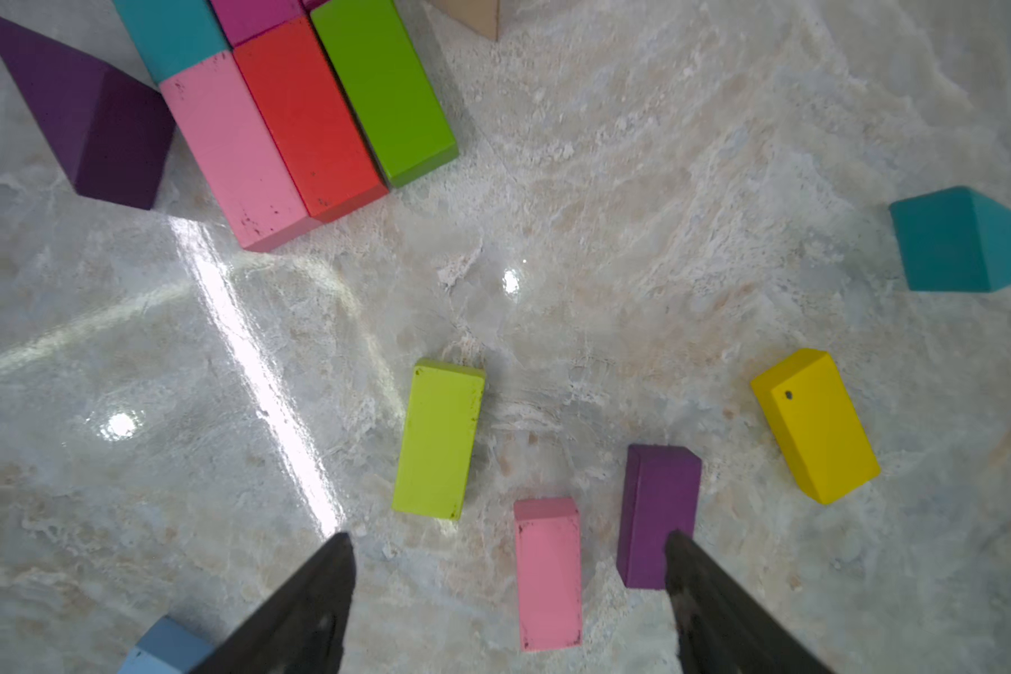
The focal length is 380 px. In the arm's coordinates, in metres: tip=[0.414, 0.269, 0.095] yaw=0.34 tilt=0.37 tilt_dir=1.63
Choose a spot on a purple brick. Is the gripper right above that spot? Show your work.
Purple brick: pixel (658, 513)
Going straight down, the gripper lands at: (499, 434)
Offset right in the picture ≈ 0.071 m
Offset up in the picture ≈ -0.031 m
Picture right, in the arm's axes = (cos(yaw), sin(yaw)) = (cos(0.34), sin(0.34)) = (0.943, 0.333)
Picture up, in the arm's axes = (-sin(yaw), cos(yaw)) = (-0.333, 0.943)
Move = offset right × picture right + offset up × picture up = 0.071 × (0.943, 0.333) + (-0.031) × (-0.333, 0.943) = (0.077, -0.006) m
Target = tip + move = (0.414, 0.269) + (0.077, -0.006) = (0.491, 0.263) m
Length of the move = √(0.077² + (-0.006)²) = 0.077 m
Lined up (within 0.02 m)? 0.077 ≥ 0.02, so no
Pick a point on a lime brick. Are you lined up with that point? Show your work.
Lime brick: pixel (439, 437)
Going straight down, the gripper lands at: (499, 434)
Offset right in the picture ≈ -0.026 m
Offset up in the picture ≈ 0.005 m
Picture right, in the arm's axes = (cos(yaw), sin(yaw)) = (cos(0.34), sin(0.34)) = (0.943, 0.333)
Picture up, in the arm's axes = (-sin(yaw), cos(yaw)) = (-0.333, 0.943)
Move = offset right × picture right + offset up × picture up = -0.026 × (0.943, 0.333) + 0.005 × (-0.333, 0.943) = (-0.026, -0.004) m
Target = tip + move = (0.414, 0.269) + (-0.026, -0.004) = (0.388, 0.265) m
Length of the move = √((-0.026)² + (-0.004)²) = 0.026 m
Lined up (within 0.02 m)? 0.026 ≥ 0.02, so no
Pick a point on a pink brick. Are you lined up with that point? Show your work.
Pink brick: pixel (548, 575)
Going straight down, the gripper lands at: (499, 434)
Offset right in the picture ≈ 0.020 m
Offset up in the picture ≈ -0.056 m
Picture right, in the arm's axes = (cos(yaw), sin(yaw)) = (cos(0.34), sin(0.34)) = (0.943, 0.333)
Picture up, in the arm's axes = (-sin(yaw), cos(yaw)) = (-0.333, 0.943)
Move = offset right × picture right + offset up × picture up = 0.020 × (0.943, 0.333) + (-0.056) × (-0.333, 0.943) = (0.038, -0.046) m
Target = tip + move = (0.414, 0.269) + (0.038, -0.046) = (0.452, 0.223) m
Length of the move = √(0.038² + (-0.046)²) = 0.060 m
Lined up (within 0.02 m)? 0.060 ≥ 0.02, so no
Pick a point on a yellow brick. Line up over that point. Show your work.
Yellow brick: pixel (816, 426)
Going straight down, the gripper lands at: (499, 434)
Offset right in the picture ≈ 0.142 m
Offset up in the picture ≈ 0.006 m
Picture right, in the arm's axes = (cos(yaw), sin(yaw)) = (cos(0.34), sin(0.34)) = (0.943, 0.333)
Picture up, in the arm's axes = (-sin(yaw), cos(yaw)) = (-0.333, 0.943)
Move = offset right × picture right + offset up × picture up = 0.142 × (0.943, 0.333) + 0.006 × (-0.333, 0.943) = (0.132, 0.053) m
Target = tip + move = (0.414, 0.269) + (0.132, 0.053) = (0.546, 0.322) m
Length of the move = √(0.132² + 0.053²) = 0.142 m
Lined up already (within 0.02 m)? 0.142 ≥ 0.02, so no
